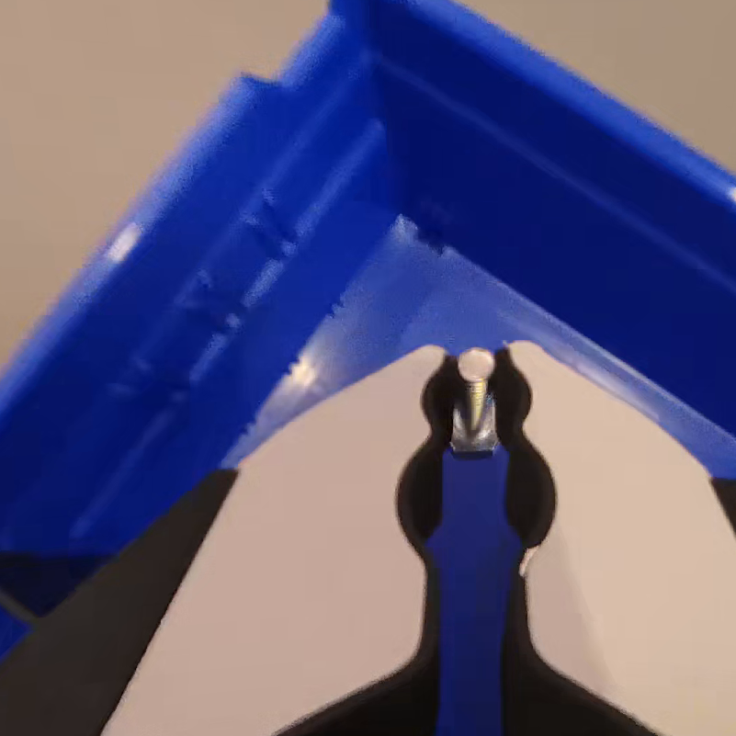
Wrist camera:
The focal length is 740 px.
Q1. What's the distance from my viewpoint to pixel (417, 40)?
A1. Roughly 16.0 cm

Q2. how much behind pixel (172, 262) is pixel (235, 395)
A2. Roughly 5.8 cm

Q3. Measure how much further back pixel (302, 60) is relative to pixel (130, 576).
A3. Roughly 7.7 cm

Q4. What's the depth to pixel (315, 630)?
A4. Roughly 7.4 cm

Q5. What is the distance between pixel (302, 60) and pixel (130, 576), measured point to point?
A5. Roughly 11.6 cm

Q6. distance camera pixel (432, 415)
A6. Roughly 10.9 cm

